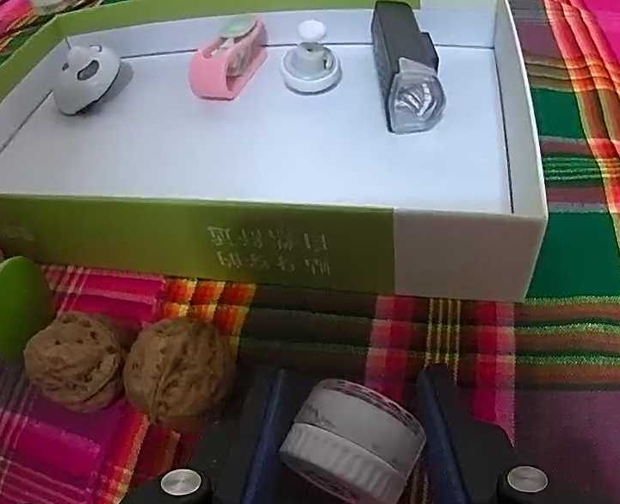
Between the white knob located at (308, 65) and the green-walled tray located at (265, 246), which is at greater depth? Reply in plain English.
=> Comparing how far the white knob located at (308, 65) and the green-walled tray located at (265, 246) are from the camera, the farther is the white knob.
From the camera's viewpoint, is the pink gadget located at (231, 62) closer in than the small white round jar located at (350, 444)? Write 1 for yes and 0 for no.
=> 0
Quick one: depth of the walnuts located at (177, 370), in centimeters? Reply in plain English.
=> The depth of the walnuts located at (177, 370) is 12.2 centimeters.
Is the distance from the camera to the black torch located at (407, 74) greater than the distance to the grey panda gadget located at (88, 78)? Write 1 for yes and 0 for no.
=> 0
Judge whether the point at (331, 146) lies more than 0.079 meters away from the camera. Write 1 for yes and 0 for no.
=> 1
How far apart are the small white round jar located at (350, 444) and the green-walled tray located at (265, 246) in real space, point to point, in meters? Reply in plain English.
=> The estimated distance from the green-walled tray located at (265, 246) to the small white round jar located at (350, 444) is 0.061 meters.
